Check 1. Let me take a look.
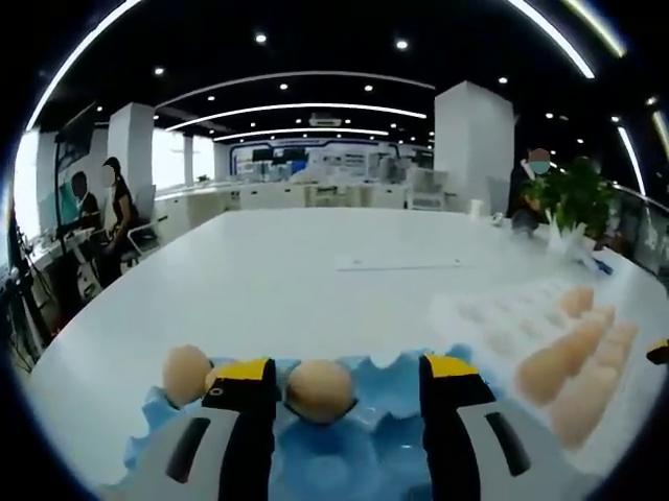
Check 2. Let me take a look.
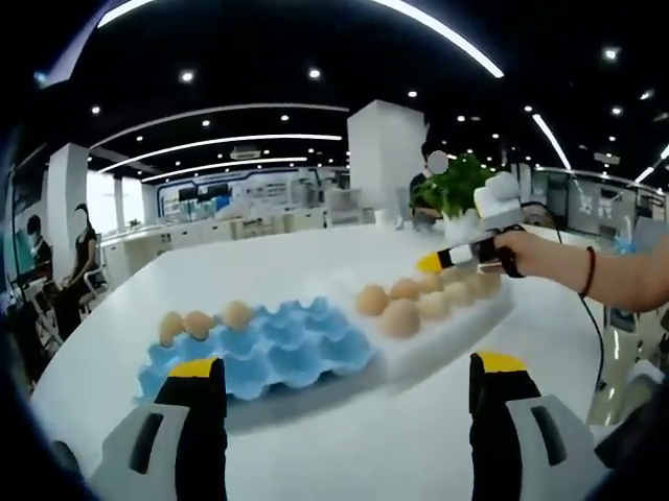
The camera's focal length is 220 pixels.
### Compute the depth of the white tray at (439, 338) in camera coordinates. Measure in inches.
Approximately 8.0 in.

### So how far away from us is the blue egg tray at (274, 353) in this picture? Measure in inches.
7.2 in or so.

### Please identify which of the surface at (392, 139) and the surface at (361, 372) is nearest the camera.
The surface at (361, 372) is nearer.

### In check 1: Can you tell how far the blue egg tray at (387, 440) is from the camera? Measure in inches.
3.4 in from the camera.

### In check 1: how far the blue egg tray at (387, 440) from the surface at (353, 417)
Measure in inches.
approx 0.9 in

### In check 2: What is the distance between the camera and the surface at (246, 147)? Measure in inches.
Depth: 209.6 in.

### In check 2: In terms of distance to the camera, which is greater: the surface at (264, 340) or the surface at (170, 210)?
My answer is the surface at (170, 210).

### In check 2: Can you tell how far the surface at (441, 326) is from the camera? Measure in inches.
Close to 8.5 in.

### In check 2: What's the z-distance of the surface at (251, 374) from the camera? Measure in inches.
Looks like 6.6 in.

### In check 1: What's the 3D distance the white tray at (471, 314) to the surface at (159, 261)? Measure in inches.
The distance is about 22.4 in.

